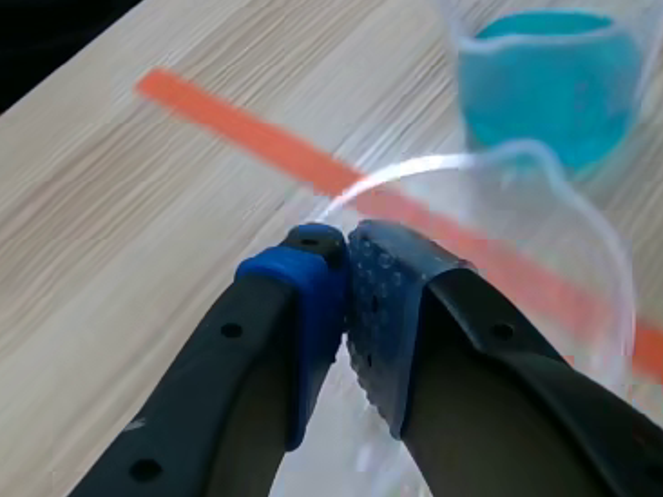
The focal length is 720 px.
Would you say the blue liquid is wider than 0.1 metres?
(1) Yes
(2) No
2
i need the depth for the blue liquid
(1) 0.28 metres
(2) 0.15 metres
1
